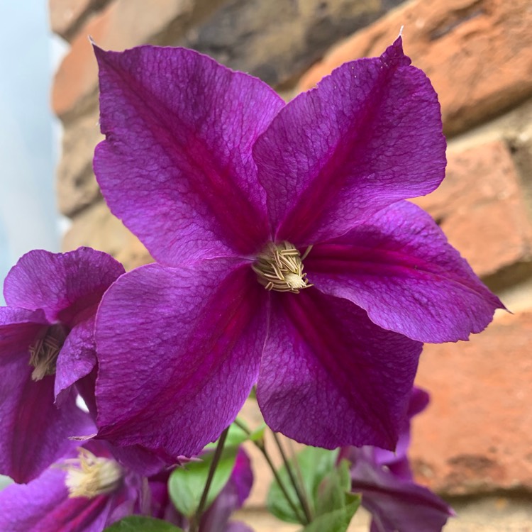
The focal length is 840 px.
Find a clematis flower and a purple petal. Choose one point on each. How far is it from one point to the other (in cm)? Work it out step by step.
Clematis flower: at (261, 242), depth ≈ 24.9 cm
Purple petal: at (181, 152), depth ≈ 22.7 cm
Difference across the image ≈ 3.2 cm
Depth difference = 24.9 - 22.7 = 2.2 cm
Distance = √(difference across the image² + depth difference²) = √(3.2² + 2.2²) = 3.9 cm
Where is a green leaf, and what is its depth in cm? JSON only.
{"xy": [310, 481], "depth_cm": 34.0}
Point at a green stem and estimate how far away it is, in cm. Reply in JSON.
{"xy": [275, 475], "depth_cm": 31.5}
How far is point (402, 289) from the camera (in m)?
0.242
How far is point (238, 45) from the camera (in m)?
0.480
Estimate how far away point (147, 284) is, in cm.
22.3
